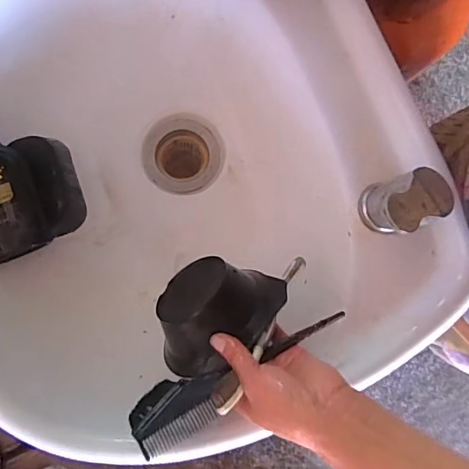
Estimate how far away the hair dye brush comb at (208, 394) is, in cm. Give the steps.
Edges: (139, 447), (343, 311)
Real size: about 21.6 cm
Apparent size = sqrt((343 - 139)^2 + (447 - 311)^2) = 245 px
Focal length: about 440 px
Depth = focal length * real size / apparent size = 440 * 21.6 / 245 = 38.8 cm
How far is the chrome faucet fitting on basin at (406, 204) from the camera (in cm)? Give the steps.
Edges: (361, 221), (452, 188)
Real size: about 8.7 cm
Apparent size = sqrt((452 - 361)^2 + (221 - 188)^2) = 97 px
Depth = focal length * real size / apparent size = 440 * 8.7 / 97 = 39.5 cm
